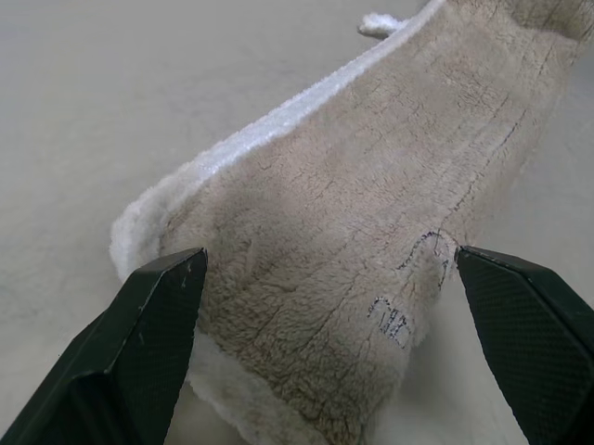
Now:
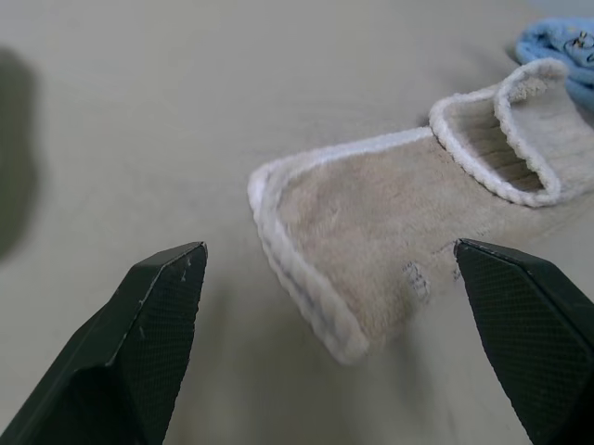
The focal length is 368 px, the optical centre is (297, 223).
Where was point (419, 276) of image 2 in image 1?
[393, 312]
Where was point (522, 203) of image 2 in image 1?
[488, 138]
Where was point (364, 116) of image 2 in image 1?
[259, 78]
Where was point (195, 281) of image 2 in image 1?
on the gripper
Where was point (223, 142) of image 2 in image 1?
[61, 185]
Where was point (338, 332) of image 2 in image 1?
out of view
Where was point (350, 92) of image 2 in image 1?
[234, 49]
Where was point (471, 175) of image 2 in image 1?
[416, 119]
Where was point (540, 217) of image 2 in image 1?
[514, 151]
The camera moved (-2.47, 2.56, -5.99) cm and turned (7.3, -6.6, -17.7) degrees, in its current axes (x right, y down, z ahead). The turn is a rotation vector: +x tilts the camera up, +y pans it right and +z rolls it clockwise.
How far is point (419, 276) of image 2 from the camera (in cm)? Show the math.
Match in image 1: (393, 312)
Lens distortion: small
With the camera's turn undone = (393, 312) rotated by (-7.3, 6.6, 17.7) degrees = (403, 401)
Disparity in y = 401 - 276 = 125 px
Pixels from centre = 401 - 223 = 178 px
Depth = (focal length * move down - pixels from centre * move ahead) / disparity = (368 * 2.56 - 178 * (-5.99)) / 125 = (942.08 - (-1066.22)) / 125 = 2008.3 / 125 = 16.1 cm
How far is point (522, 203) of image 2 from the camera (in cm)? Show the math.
Match in image 1: (488, 138)
Lens distortion: small
With the camera's turn undone = (488, 138) rotated by (-7.3, 6.6, 17.7) degrees = (553, 253)
Disparity in y = 253 - 203 = 50 px
Pixels from centre = 253 - 223 = 30 px
Depth = (focal length * move down - pixels from centre * move ahead) / disparity = (368 * 2.56 - 30 * (-5.99)) / 50 = (942.08 - (-179.7)) / 50 = 1121.78 / 50 = 22.4 cm
